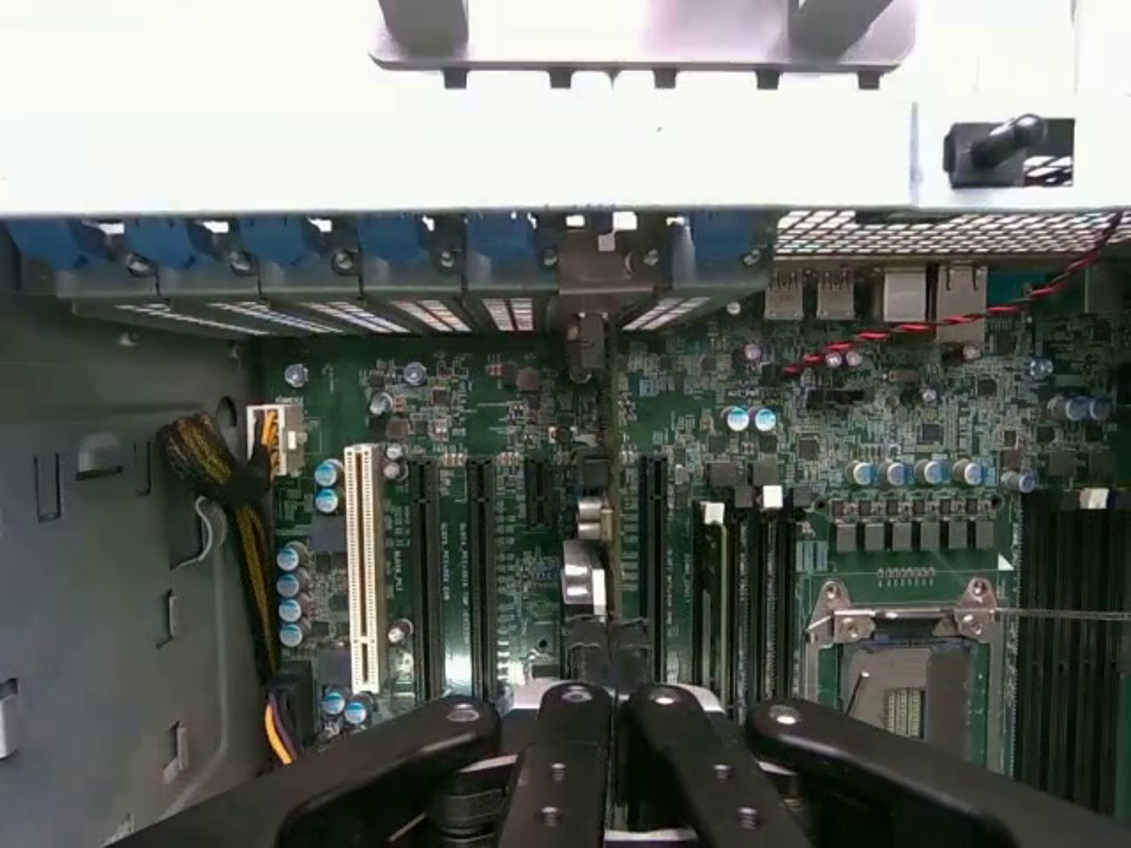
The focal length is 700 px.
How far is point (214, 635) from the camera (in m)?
0.218
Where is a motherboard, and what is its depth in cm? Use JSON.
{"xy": [819, 530], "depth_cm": 25.4}
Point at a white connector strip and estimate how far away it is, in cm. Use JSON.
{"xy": [363, 511], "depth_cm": 23.7}
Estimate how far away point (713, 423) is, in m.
0.251
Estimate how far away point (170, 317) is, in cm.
16.7
